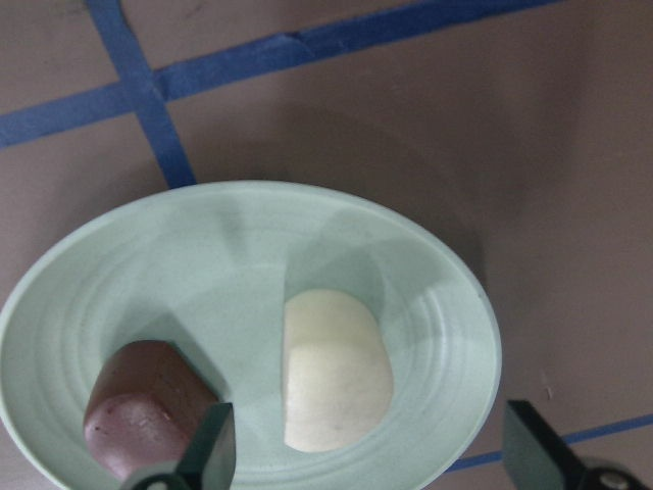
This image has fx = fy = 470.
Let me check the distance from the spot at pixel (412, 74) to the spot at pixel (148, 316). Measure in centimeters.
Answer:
13.6
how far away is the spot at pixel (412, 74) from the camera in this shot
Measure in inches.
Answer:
6.1
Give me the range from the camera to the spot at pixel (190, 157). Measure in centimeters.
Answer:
16.2
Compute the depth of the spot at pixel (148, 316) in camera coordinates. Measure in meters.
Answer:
0.189
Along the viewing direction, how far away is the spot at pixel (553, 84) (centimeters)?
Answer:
16.1
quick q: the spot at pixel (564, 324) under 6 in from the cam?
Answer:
No
